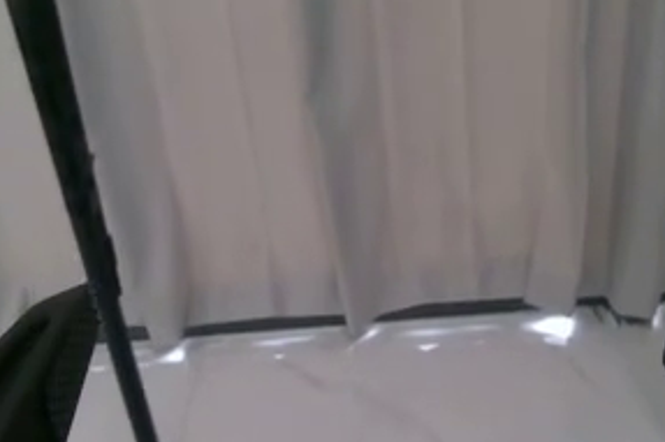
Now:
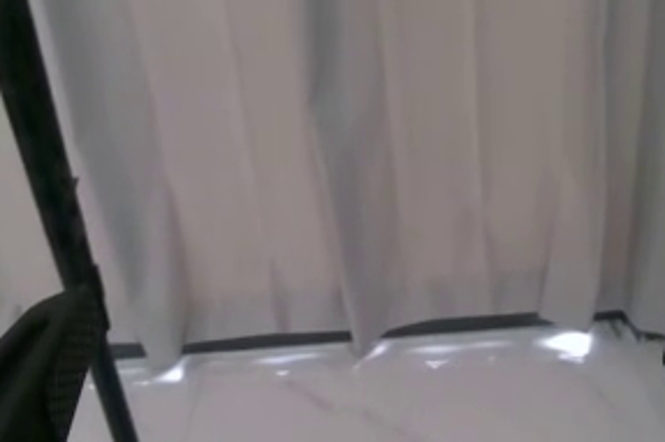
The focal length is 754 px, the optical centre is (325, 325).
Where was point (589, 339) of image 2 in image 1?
[572, 322]
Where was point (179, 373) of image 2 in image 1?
[180, 355]
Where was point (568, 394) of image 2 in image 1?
[551, 375]
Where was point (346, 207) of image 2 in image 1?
[341, 195]
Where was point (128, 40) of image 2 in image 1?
[136, 35]
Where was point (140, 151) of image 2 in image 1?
[145, 140]
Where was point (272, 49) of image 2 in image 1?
[272, 44]
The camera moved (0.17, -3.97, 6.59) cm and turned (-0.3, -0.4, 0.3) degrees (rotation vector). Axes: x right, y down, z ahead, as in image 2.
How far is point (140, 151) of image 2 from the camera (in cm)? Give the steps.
Match in image 1: (145, 140)
Lens distortion: small
With the camera's turn undone = (145, 140) rotated by (0.3, 0.4, -0.3) degrees = (149, 137)
Shift in y = 137 - 151 = -14 px
Pixels from centre = 137 - 325 = -188 px
Depth = (focal length * move down - pixels from centre * move ahead) / shift = (754 * (-3.97) - (-188) * 6.59) / (-14) = (-2993.38 - (-1238.92)) / (-14) = -1754.46 / (-14) = 125.3 cm
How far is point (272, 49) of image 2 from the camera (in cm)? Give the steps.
Match in image 1: (272, 44)
Lens distortion: small
With the camera's turn undone = (272, 44) rotated by (0.3, 0.4, -0.3) degrees = (276, 40)
Shift in y = 40 - 49 = -9 px, too small to triangulate
Depth by eye ≈ 115.6 cm
